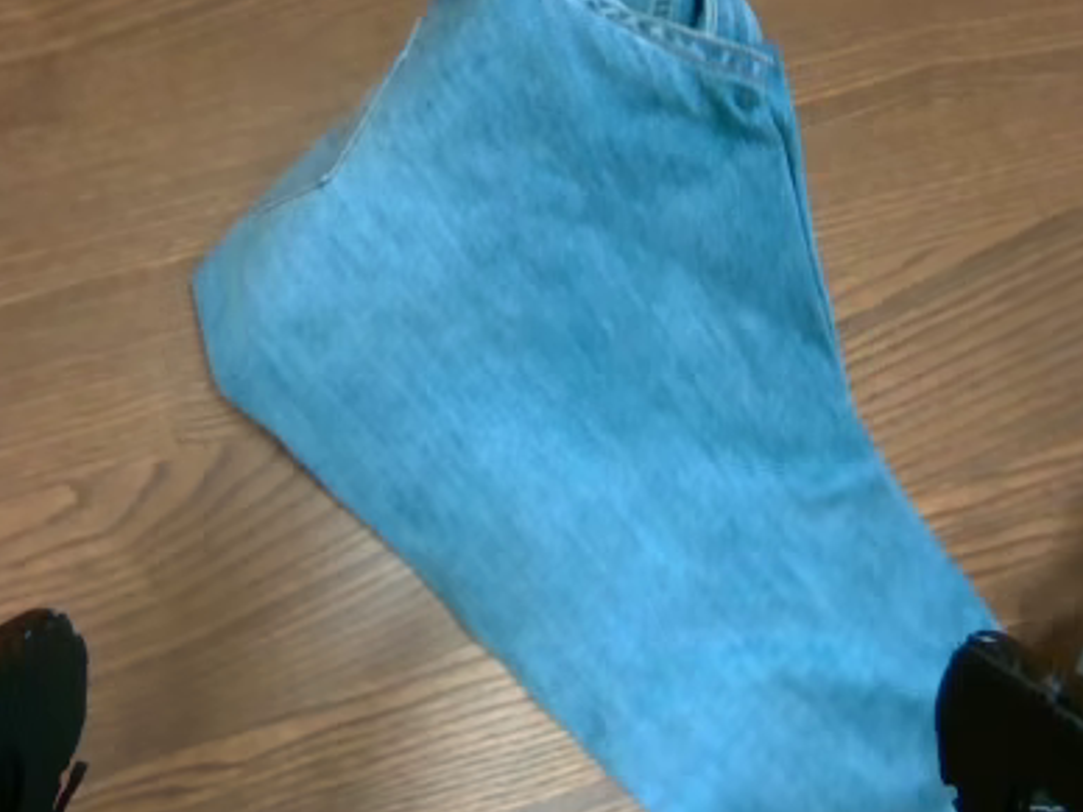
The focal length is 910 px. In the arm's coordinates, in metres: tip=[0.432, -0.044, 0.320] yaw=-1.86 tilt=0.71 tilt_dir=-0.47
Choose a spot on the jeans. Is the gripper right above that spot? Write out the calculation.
Jeans: pixel (512, 288)
Where the gripper would land: (406, 590)
Offset right in the picture ≈ 0.041 m
Offset up in the picture ≈ 0.132 m
Picture right, in the arm's axes = (cos(yaw), sin(yaw)) = (cos(-1.86), sin(-1.86)) = (-0.285, -0.958)
Picture up, in the arm's axes = (-sin(yaw), cos(yaw)) = (0.958, -0.285)
Move = offset right × picture right + offset up × picture up = 0.041 × (-0.285, -0.958) + 0.132 × (0.958, -0.285) = (0.115, -0.077) m
Target = tip + move = (0.432, -0.044) + (0.115, -0.077) = (0.547, -0.121) m
Length of the move = √(0.115² + (-0.077)²) = 0.138 m
Lined up (within 0.02 m)? 0.138 ≥ 0.02, so no
